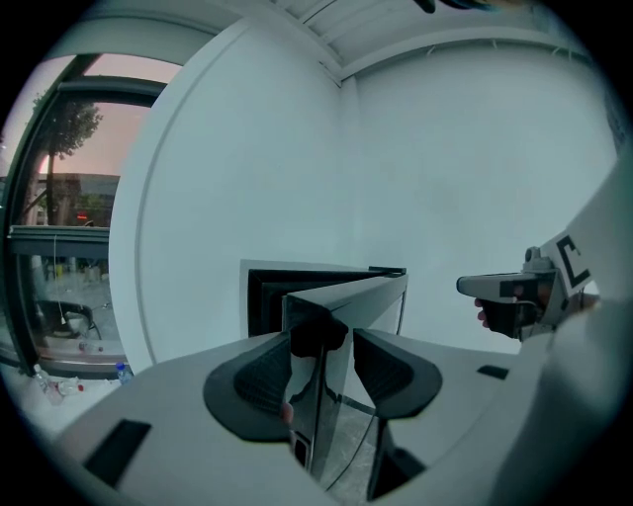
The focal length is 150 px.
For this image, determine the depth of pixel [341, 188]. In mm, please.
881mm

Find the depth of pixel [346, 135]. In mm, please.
874mm

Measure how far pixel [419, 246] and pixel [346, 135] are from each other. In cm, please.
87.2cm

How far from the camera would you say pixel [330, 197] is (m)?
0.859m

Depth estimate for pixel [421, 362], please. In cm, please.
5.3cm

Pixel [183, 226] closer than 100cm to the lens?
yes

